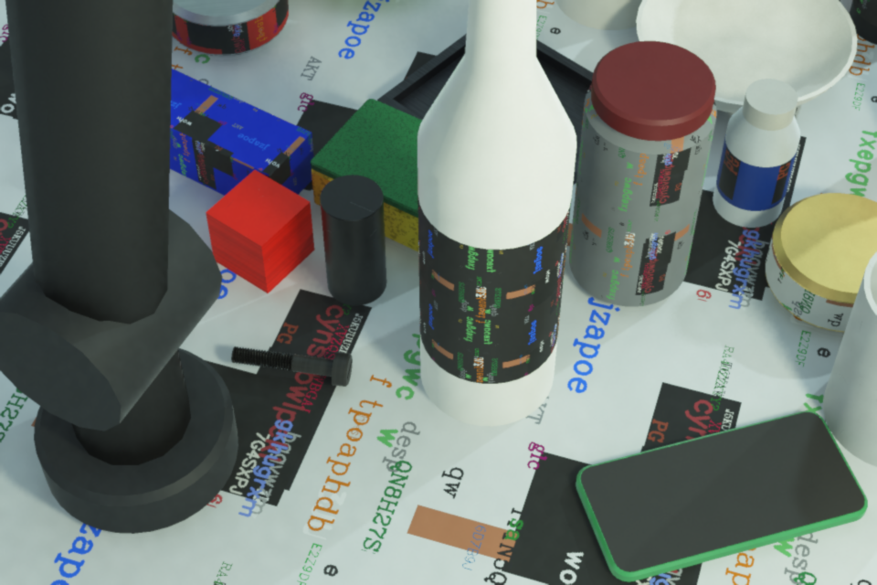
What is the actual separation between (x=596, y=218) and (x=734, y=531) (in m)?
0.187

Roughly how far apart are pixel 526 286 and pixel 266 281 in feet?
0.661

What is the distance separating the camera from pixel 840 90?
40.38 inches

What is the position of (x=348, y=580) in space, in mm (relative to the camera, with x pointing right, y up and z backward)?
(-46, -149, -794)

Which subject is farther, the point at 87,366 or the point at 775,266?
the point at 775,266

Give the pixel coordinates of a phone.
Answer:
[719, 495]

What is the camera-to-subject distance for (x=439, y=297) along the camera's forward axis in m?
0.785

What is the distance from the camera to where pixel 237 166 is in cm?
93.3

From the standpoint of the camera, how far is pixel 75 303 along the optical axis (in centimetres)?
68.9

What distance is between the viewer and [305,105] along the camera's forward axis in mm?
1017

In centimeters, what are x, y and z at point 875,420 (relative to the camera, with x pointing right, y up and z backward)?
(23.1, -6.7, -81.2)

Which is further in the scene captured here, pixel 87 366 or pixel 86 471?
pixel 86 471

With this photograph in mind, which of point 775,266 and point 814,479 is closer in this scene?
point 814,479

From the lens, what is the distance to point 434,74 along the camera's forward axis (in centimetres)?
102.9

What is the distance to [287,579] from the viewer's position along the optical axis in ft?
2.608

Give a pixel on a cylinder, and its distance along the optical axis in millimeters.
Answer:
(353, 239), 863 millimeters

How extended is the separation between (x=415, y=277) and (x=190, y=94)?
0.613 feet

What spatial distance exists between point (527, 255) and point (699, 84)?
144 mm

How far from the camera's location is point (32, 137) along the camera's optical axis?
60.7 cm
